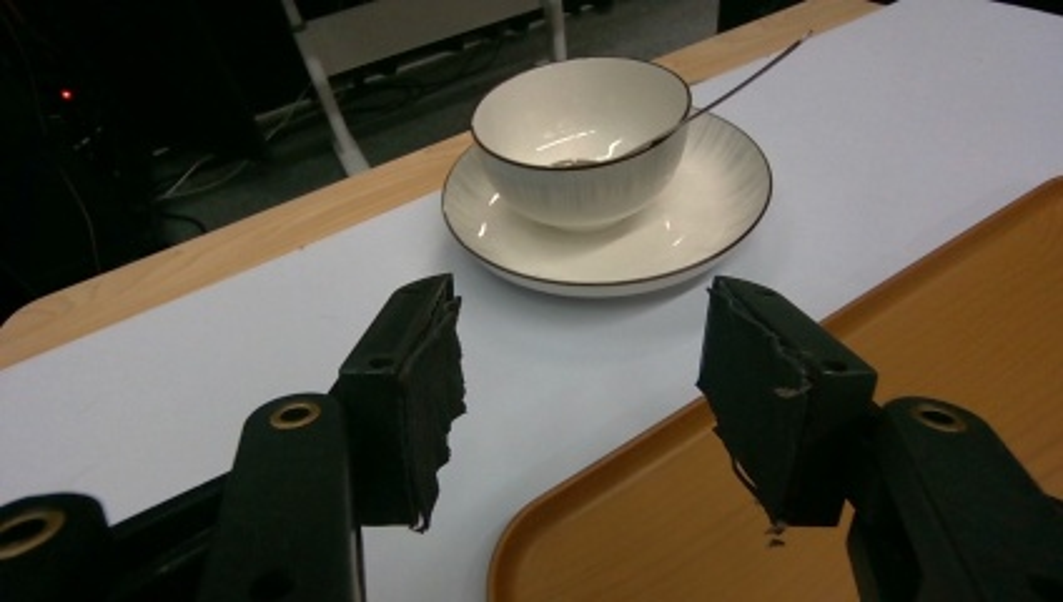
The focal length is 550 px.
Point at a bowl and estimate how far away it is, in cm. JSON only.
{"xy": [565, 121], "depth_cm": 33.0}
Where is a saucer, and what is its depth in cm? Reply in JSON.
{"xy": [633, 257], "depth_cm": 29.7}
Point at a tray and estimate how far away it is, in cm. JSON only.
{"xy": [643, 533], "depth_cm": 19.9}
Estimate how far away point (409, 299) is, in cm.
9.7
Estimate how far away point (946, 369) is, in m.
0.230
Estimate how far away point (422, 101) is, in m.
1.913
